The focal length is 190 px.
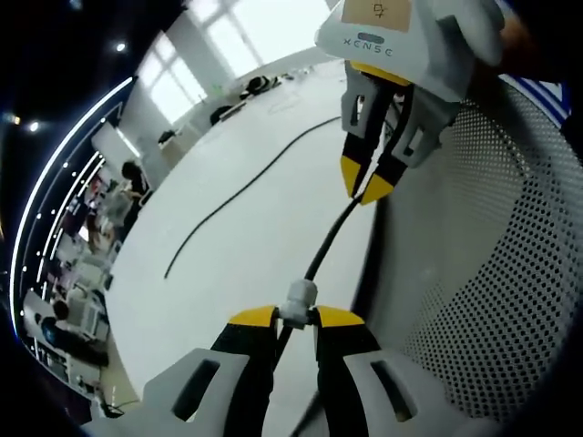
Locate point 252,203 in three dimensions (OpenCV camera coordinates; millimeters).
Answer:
(-94, -37, 426)

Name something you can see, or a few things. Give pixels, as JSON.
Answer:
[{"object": "small white cable gland", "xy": [299, 300]}, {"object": "black cable", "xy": [328, 241]}]

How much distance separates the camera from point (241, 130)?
80.2 cm

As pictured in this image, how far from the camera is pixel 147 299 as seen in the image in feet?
1.310

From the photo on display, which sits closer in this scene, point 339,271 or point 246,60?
point 339,271

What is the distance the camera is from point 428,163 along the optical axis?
288mm

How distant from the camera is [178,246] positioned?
46.4 cm

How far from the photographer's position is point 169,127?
2826 mm

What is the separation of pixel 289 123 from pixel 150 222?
2.361 feet

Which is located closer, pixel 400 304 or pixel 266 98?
pixel 400 304

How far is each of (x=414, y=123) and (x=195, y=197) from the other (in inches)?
25.46

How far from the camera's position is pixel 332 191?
13.73 inches

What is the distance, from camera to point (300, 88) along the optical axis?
903mm

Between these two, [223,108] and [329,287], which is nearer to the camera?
[329,287]

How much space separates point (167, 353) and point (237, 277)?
10.18 inches

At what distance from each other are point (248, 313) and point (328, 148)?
0.422 m

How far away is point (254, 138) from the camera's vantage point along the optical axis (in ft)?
2.174

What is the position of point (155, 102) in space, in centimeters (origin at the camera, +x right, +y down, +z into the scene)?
(-264.2, -223.1, 241.9)
